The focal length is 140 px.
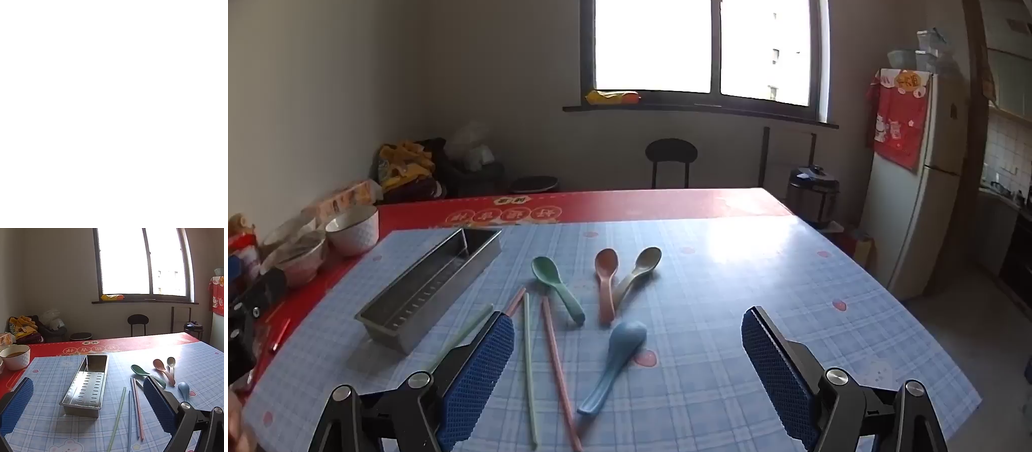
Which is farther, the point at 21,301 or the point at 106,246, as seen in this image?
the point at 106,246

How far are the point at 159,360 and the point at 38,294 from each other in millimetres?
1393

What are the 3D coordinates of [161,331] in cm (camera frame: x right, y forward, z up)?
(65.2, 171.3, 10.8)

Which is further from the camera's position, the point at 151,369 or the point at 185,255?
the point at 185,255

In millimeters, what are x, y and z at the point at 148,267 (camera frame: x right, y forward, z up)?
(515, 1583, 937)

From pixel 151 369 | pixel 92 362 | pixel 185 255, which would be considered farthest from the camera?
pixel 185 255

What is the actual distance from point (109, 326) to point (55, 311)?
63.0 centimetres

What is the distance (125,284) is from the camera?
160.1 cm

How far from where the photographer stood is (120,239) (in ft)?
4.612

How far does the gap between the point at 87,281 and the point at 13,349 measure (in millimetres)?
1116

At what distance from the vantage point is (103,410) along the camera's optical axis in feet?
1.012

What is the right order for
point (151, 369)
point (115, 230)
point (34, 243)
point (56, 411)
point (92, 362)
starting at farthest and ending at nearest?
point (115, 230)
point (34, 243)
point (92, 362)
point (151, 369)
point (56, 411)

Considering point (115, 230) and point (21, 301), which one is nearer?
point (21, 301)

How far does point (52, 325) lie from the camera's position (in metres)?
1.202

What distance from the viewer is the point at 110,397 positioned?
0.354 metres

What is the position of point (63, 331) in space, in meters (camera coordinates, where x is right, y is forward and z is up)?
(-0.471, 1.274, 0.080)

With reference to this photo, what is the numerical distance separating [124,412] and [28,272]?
161.9 cm

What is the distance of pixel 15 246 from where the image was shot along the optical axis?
0.890 m

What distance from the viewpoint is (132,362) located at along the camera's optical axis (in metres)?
0.551

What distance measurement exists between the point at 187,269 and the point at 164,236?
586mm

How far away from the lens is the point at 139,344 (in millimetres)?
738

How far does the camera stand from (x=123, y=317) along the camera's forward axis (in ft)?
5.119

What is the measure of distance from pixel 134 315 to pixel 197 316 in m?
1.096
